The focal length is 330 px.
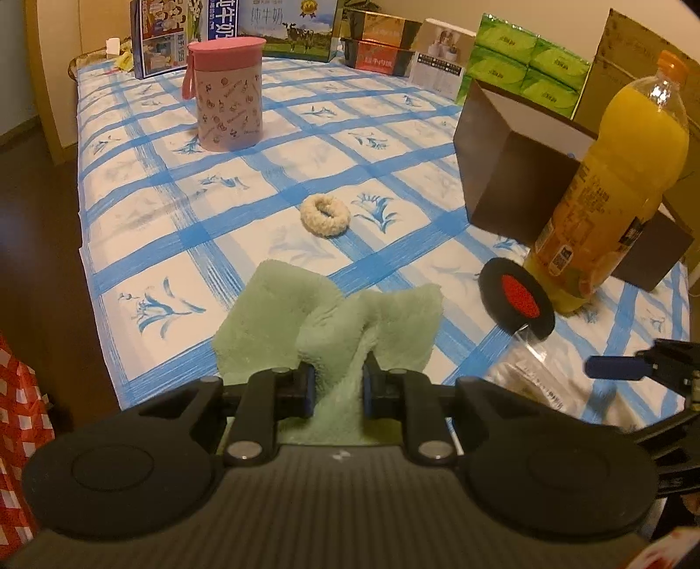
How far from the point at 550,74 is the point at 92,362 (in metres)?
1.345

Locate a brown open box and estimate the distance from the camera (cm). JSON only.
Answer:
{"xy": [503, 175], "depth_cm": 28.3}

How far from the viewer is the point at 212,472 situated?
5.1 centimetres

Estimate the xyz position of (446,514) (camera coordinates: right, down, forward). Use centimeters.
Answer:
(1.8, 4.0, 4.1)

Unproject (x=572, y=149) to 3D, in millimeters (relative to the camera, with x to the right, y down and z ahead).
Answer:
(411, -224, 436)

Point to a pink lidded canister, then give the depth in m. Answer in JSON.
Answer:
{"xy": [228, 94], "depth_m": 0.319}

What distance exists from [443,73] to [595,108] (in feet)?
1.226

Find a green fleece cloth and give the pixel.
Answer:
(333,315)

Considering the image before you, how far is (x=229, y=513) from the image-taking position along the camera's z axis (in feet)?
0.135

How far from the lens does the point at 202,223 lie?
0.279m

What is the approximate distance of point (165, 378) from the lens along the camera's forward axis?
18.2 cm

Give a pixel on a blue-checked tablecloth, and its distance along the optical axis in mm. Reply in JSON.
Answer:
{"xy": [175, 210], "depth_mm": 284}

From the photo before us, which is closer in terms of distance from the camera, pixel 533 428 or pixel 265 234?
pixel 533 428

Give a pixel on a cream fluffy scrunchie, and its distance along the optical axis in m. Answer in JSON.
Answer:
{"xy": [325, 215], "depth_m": 0.305}

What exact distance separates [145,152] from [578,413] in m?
0.551

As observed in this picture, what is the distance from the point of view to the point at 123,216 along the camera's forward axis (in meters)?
0.271

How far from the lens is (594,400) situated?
0.685 ft

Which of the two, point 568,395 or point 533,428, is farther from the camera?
point 568,395

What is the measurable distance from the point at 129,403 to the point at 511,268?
334 mm

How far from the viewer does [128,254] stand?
9.54 inches

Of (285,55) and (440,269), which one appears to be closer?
(440,269)

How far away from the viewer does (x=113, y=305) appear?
0.682ft

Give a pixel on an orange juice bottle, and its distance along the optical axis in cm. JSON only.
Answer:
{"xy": [613, 184], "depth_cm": 18.6}
